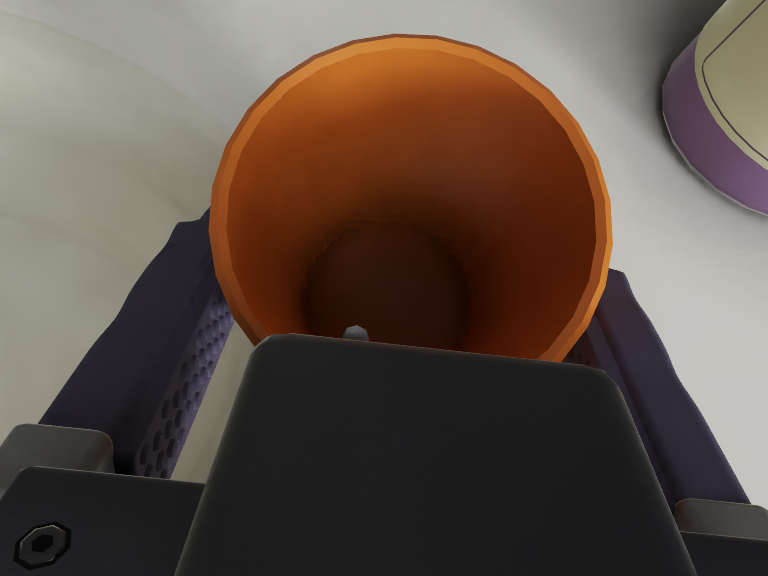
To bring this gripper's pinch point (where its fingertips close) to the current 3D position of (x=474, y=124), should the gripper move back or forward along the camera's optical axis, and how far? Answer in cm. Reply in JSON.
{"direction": "back", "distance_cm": 3.4}

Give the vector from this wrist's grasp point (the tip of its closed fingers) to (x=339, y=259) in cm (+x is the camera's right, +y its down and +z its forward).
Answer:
(-1.9, 1.3, 3.3)

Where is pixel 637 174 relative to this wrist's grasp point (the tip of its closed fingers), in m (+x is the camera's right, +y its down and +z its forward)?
(0.095, -0.022, 0.071)

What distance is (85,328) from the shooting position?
33.8 cm

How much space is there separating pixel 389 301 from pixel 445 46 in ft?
0.32

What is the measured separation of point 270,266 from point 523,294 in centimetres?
6.0

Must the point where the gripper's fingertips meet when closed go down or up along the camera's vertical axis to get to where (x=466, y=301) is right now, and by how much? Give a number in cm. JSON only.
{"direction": "down", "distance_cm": 2.7}

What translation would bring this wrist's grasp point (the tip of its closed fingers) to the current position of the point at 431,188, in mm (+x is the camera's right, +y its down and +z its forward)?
(9, -5, 3)

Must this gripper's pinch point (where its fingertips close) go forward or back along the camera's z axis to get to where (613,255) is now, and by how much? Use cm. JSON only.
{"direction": "forward", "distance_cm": 6.4}

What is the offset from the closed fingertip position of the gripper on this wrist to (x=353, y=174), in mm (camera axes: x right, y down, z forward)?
(-13, -8, -6)

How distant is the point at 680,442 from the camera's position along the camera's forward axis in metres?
0.09

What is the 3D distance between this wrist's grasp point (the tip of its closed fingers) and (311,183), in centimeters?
2.8

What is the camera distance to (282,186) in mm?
137

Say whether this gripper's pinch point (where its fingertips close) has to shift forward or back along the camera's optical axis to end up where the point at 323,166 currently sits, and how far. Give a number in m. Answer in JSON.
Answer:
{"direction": "back", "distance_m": 0.019}

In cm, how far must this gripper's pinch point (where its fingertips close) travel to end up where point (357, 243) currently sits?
3.8

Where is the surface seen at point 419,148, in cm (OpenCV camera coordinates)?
(0.9, -3.5, 15.1)

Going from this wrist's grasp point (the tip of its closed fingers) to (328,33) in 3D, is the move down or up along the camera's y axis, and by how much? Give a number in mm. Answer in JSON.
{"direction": "up", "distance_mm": 79}

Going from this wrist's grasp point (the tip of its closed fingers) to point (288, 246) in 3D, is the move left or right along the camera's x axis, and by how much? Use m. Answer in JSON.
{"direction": "left", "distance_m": 0.030}

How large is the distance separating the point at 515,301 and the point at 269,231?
61 millimetres

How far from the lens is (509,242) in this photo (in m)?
0.15
